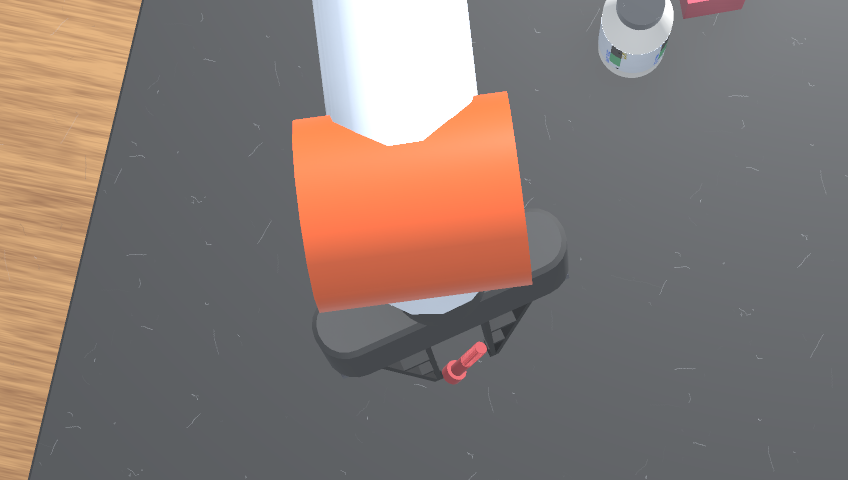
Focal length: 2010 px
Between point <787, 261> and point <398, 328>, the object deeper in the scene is point <787, 261>.
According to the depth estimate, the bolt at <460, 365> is 1.14 m from the camera.
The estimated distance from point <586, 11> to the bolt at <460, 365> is 0.33 m.
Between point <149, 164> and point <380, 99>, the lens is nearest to point <380, 99>.
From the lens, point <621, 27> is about 1.26 m away.
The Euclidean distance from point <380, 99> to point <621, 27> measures 0.47 m.
